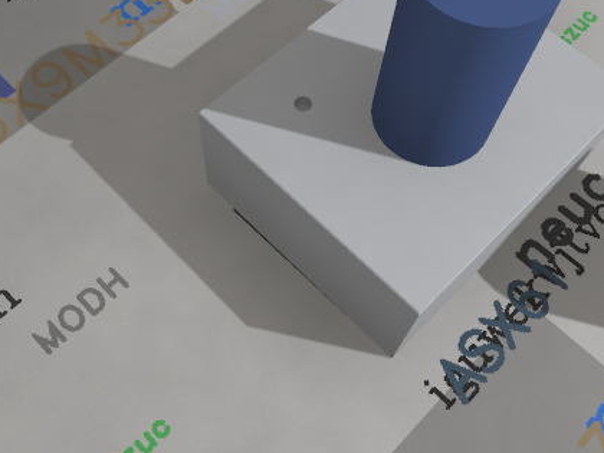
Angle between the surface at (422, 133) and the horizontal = 90 degrees
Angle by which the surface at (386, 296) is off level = 90 degrees
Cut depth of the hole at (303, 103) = 0.5 centimeters
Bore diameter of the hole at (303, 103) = 0.6 centimeters
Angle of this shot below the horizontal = 65 degrees
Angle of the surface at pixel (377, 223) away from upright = 90 degrees
